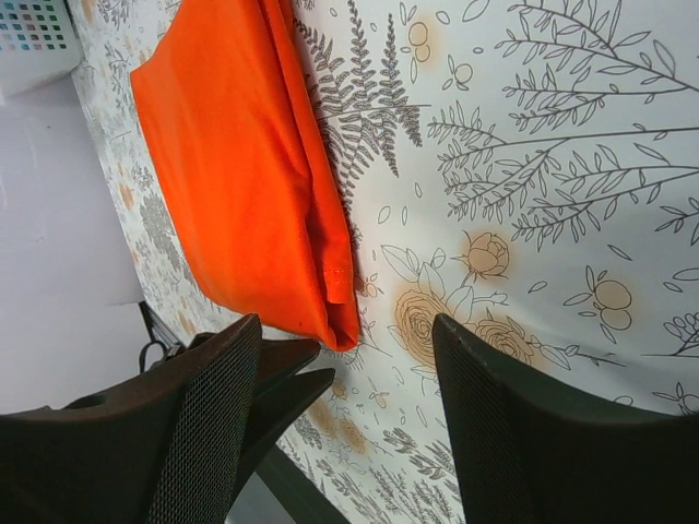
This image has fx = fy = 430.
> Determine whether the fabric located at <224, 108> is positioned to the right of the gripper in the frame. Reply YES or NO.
NO
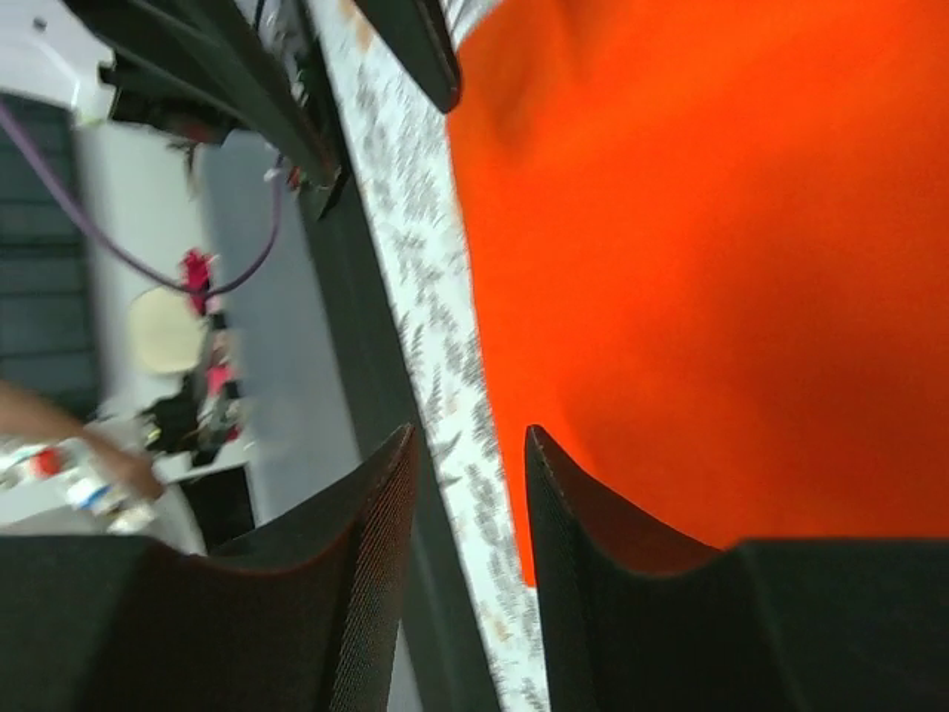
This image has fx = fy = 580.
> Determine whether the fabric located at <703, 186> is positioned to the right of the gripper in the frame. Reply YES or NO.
YES
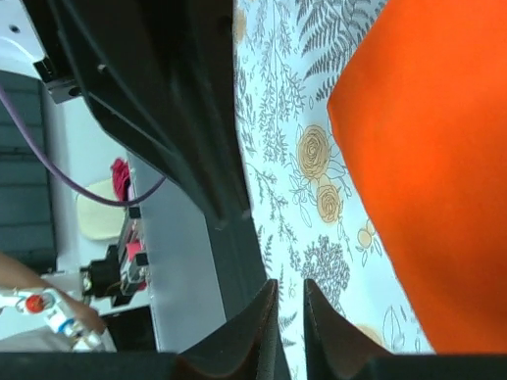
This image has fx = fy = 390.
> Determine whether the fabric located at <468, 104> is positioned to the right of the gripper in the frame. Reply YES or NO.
YES
